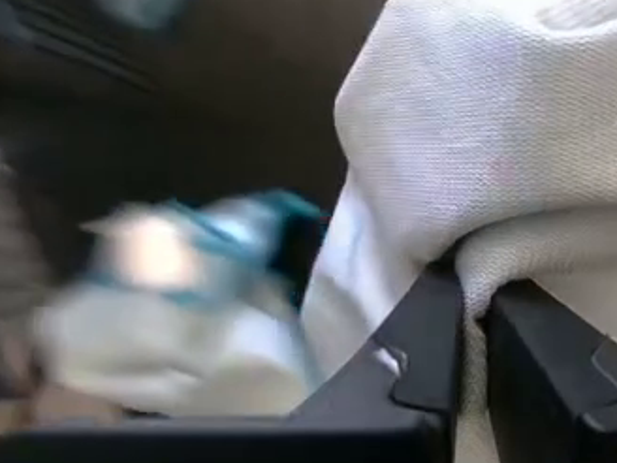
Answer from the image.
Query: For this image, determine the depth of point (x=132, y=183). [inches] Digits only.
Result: 19.0
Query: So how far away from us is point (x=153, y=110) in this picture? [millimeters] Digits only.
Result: 463
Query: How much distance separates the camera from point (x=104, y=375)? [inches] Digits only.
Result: 15.7
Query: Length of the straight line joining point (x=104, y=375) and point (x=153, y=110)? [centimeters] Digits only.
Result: 18.5
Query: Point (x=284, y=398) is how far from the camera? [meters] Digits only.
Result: 0.341
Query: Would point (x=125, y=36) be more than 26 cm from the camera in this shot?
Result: yes
